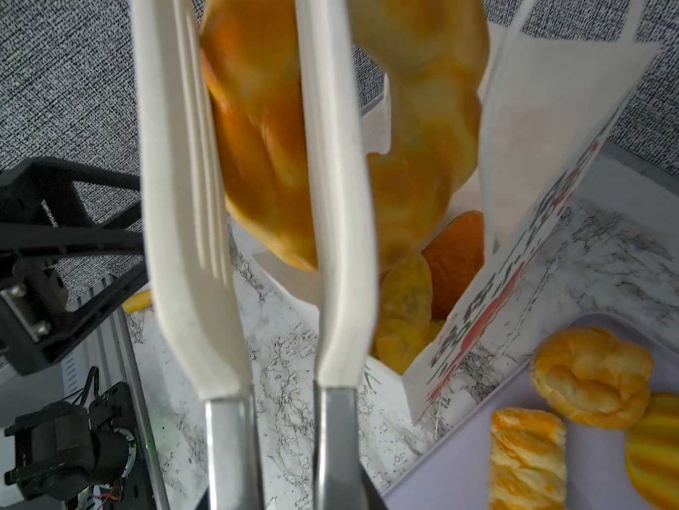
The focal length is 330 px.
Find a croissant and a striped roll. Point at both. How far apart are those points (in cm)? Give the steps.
Croissant: at (589, 377), depth ≈ 30.0 cm
Striped roll: at (529, 482), depth ≈ 28.8 cm
Offset across the image ≈ 10.4 cm
Depth offset = 30.0 − 28.8 = 1.2 cm
Total distance = √(offset across the image² + depth offset²) = √(10.4² + 1.2²) = 10.5 cm
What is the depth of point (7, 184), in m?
0.187
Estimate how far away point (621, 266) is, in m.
0.370
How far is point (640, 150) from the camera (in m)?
0.419
